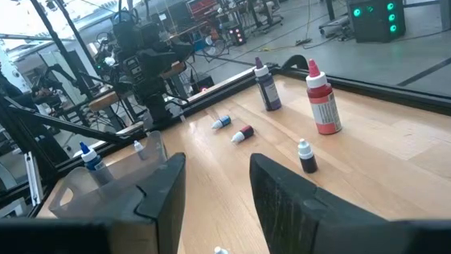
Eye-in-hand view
To slide the red bottle seen at (321, 96) to the nearest side edge of the photo, which way should it move, right or left?
[a] left
[b] right
b

Would a line sliding down from the top of the photo reach the red bottle seen at (321, 96) before the small bottle seen at (308, 161)?
[a] no
[b] yes
b

Scanning this photo from top to bottom, which of the small bottle seen at (308, 161) or the red bottle seen at (321, 96) do you reach last?
[a] the small bottle
[b] the red bottle
a

If the photo were mistakenly rotated 180 degrees and then flipped left-to-right, which side of centre would the red bottle seen at (321, 96) be on, right or left?
[a] right
[b] left
a

